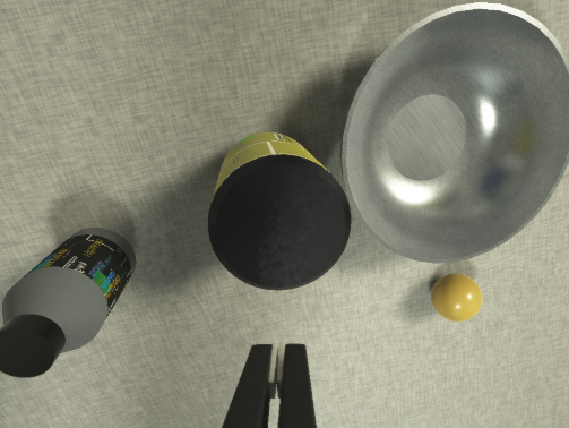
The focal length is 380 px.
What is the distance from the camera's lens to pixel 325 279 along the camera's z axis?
12.85 inches

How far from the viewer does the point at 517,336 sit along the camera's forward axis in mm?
370

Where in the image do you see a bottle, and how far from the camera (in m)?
(61,302), 0.211 m

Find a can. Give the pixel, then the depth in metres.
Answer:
(277, 214), 0.188 metres

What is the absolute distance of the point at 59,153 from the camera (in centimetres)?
27.6

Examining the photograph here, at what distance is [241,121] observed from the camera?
0.921ft

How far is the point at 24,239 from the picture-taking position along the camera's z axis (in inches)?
11.46

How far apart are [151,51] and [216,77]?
0.043 metres

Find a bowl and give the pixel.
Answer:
[459, 133]

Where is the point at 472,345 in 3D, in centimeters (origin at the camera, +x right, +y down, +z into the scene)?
(19.5, 13.8, 36.7)

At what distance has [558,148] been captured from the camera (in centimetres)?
25.8

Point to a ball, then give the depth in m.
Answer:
(456,297), 0.302 m

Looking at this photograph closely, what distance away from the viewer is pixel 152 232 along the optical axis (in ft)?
0.980

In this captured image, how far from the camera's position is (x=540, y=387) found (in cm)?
39.7

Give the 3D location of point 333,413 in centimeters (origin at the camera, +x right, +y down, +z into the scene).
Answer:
(5.1, 21.1, 37.5)

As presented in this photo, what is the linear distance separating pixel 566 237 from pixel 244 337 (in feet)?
1.041
